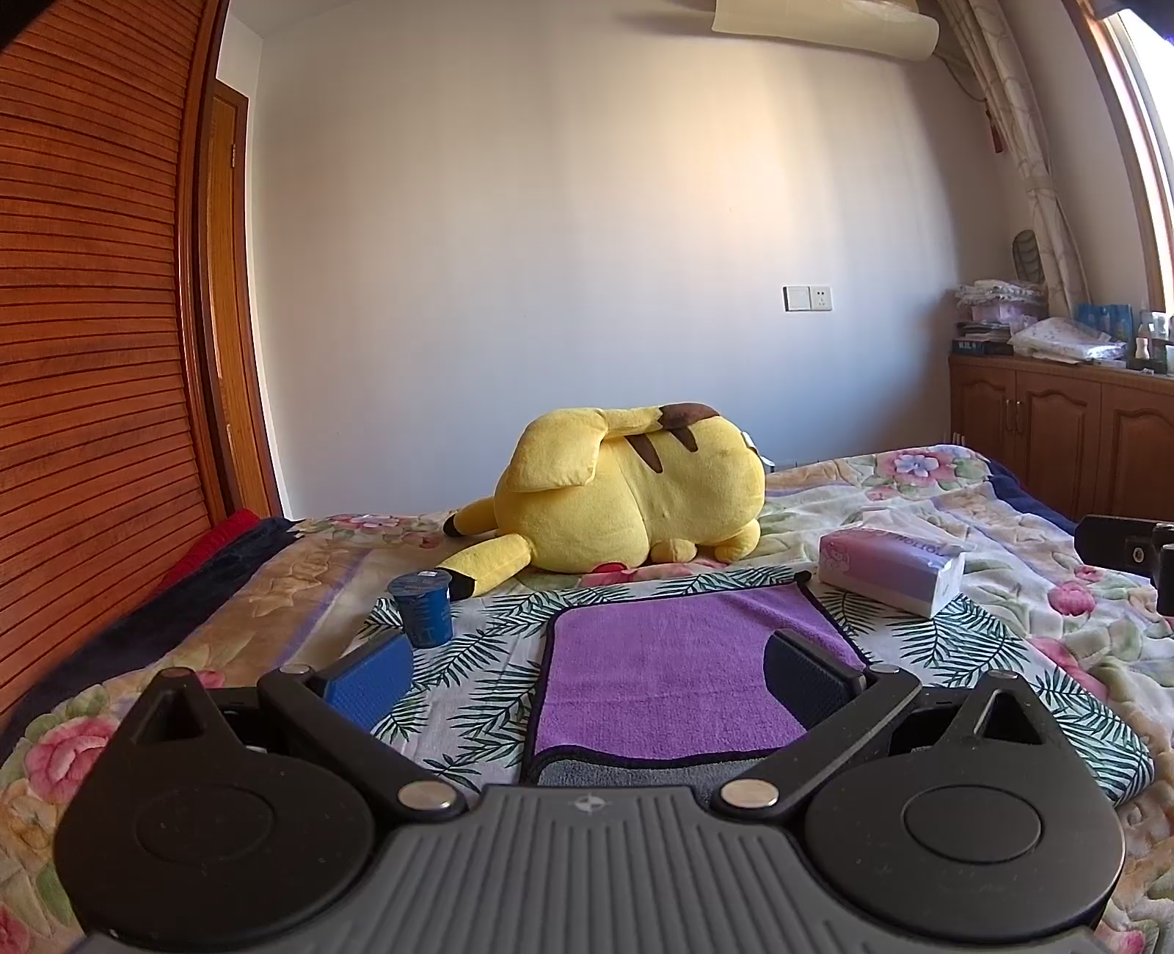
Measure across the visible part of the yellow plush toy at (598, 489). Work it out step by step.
Real size ≈ 21.3 cm
Opposite edges: (587, 409), (608, 562)
Size in pixels = √((608 − 587)² + (562 − 409)²) = 154 px
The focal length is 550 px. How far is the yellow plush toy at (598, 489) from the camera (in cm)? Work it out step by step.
Distance = focal length × real size / size in pixels = 550 × 21.3 / 154 = 76.1 cm
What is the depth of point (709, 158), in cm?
150.9
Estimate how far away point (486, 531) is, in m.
0.885
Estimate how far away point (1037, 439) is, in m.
1.241
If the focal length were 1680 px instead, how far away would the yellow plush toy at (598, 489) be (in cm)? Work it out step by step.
Distance = focal length × real size / size in pixels = 1680 × 21.3 / 154 = 232.4 cm
